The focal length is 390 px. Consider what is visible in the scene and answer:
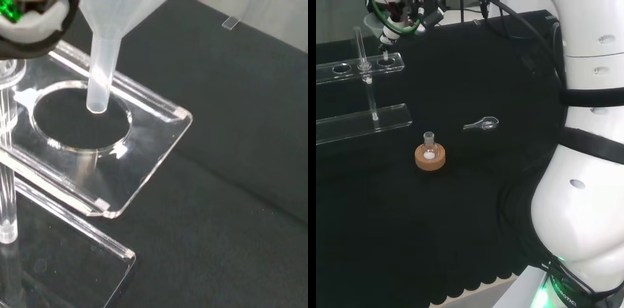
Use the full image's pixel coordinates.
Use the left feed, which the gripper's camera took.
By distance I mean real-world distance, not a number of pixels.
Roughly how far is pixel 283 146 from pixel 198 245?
0.635 ft

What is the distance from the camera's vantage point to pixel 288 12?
3.850ft

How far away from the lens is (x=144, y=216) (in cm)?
37.5

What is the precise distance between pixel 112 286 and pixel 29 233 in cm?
8.4

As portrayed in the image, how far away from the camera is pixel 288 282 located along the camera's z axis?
0.367m

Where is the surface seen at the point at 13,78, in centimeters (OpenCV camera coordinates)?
(-6.7, -3.6, 18.9)

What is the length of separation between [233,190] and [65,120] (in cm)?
28.1

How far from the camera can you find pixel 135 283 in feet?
1.086

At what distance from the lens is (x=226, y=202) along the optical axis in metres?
0.409

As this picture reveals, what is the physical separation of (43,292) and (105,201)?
0.620ft

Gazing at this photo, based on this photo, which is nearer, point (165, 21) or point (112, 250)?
point (112, 250)

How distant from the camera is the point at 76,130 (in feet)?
0.575

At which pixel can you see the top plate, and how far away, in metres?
[150, 138], 0.184 metres

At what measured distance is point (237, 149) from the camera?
466mm

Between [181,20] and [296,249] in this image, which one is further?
[181,20]

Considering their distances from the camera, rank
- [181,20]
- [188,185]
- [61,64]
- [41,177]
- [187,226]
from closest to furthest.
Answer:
[41,177] → [61,64] → [187,226] → [188,185] → [181,20]

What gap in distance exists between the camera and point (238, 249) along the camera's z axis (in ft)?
1.234

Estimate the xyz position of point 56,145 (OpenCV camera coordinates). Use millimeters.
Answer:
(-42, -4, 168)
